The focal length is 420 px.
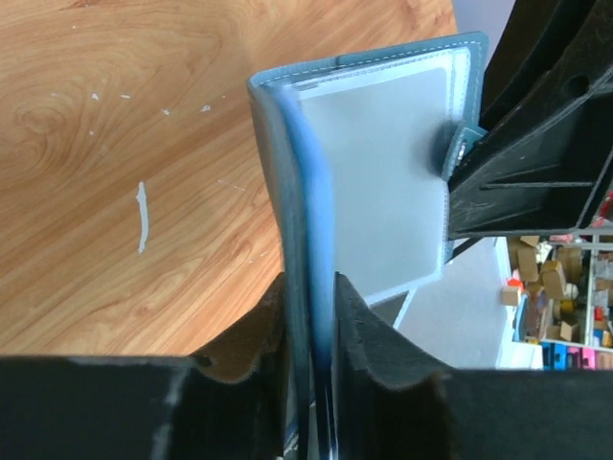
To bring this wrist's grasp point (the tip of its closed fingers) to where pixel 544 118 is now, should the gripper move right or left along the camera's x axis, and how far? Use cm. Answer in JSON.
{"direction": "right", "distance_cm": 8.4}

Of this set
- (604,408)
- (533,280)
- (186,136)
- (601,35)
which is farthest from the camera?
(533,280)

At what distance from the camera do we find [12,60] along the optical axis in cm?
15.8

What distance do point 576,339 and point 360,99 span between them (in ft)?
14.820

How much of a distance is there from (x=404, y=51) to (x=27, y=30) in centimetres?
14.4

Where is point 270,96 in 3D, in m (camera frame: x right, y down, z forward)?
(-0.009, -0.034, 0.106)

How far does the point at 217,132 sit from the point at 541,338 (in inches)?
164.23

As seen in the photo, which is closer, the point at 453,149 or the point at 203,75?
the point at 453,149

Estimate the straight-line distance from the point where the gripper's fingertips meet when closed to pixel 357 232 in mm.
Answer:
25

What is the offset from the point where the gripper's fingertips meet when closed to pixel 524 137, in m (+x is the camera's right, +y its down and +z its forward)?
(0.077, -0.053, 0.001)

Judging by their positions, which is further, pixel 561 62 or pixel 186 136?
pixel 186 136

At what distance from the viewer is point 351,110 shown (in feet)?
0.427

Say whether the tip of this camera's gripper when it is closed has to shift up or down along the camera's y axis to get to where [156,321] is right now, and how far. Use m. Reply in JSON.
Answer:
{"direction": "down", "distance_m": 0.026}

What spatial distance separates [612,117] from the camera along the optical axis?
15.2 cm

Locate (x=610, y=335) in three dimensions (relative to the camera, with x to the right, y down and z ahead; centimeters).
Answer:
(278.0, 96.7, 365.9)

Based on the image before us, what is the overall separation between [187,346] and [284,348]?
0.150 metres

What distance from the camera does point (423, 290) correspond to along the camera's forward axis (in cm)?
47.6

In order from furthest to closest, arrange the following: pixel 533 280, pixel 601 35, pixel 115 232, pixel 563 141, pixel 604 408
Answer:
pixel 533 280
pixel 115 232
pixel 563 141
pixel 601 35
pixel 604 408

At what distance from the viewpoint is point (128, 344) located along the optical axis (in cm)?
19.5

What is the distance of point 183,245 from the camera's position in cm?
21.8

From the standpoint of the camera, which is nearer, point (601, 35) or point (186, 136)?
point (601, 35)

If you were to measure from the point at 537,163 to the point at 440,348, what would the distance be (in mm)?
402

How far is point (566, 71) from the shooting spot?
145 millimetres

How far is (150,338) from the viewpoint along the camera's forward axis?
20.4cm

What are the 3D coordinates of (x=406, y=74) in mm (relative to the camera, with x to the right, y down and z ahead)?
(32, -49, 130)

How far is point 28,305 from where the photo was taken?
6.37 inches

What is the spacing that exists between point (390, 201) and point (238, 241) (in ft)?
0.401
